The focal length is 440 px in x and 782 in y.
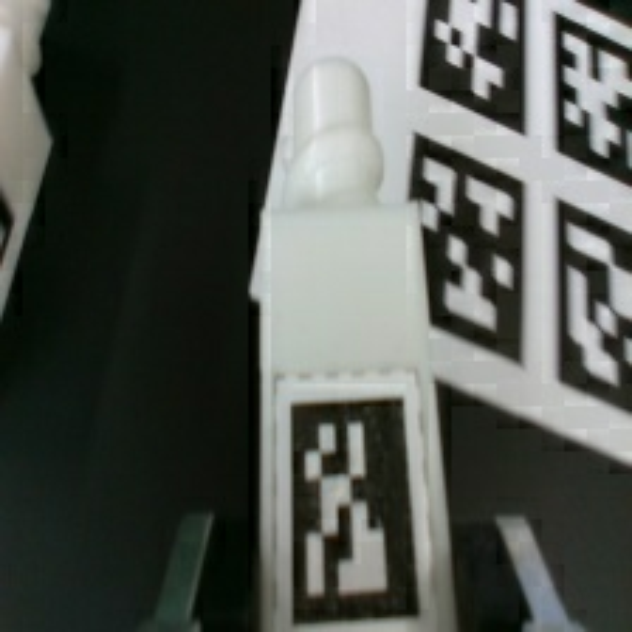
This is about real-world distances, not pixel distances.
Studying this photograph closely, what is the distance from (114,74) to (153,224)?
0.130ft

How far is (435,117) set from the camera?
0.607 feet

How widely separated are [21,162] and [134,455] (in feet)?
0.206

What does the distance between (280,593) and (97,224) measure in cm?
11.3

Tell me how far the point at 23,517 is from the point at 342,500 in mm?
102

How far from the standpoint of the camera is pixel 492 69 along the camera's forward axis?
0.645ft

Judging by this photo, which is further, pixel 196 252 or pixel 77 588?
pixel 196 252

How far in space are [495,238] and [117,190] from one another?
14.0cm

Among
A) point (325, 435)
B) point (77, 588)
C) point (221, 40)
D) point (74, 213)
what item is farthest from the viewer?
point (221, 40)

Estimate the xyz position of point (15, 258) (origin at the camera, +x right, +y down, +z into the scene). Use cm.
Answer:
(-9.6, -0.9, 14.1)

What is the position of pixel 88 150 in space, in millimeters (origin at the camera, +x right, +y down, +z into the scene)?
(-81, -32, 157)

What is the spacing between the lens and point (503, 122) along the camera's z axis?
190mm

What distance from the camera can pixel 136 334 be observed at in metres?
0.144

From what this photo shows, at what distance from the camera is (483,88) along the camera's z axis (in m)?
0.193

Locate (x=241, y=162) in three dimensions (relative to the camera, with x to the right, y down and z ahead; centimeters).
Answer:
(-2.9, -3.1, 16.5)

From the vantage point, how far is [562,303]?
17.2cm

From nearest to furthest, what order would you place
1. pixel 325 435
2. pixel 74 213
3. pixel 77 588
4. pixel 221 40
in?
pixel 325 435 < pixel 77 588 < pixel 74 213 < pixel 221 40

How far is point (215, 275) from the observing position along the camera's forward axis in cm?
15.3

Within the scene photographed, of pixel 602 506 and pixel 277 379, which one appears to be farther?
pixel 602 506

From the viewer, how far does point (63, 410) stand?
5.30 inches

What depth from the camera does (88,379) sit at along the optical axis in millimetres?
138

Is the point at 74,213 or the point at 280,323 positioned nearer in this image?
the point at 280,323

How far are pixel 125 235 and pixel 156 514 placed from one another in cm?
5.5
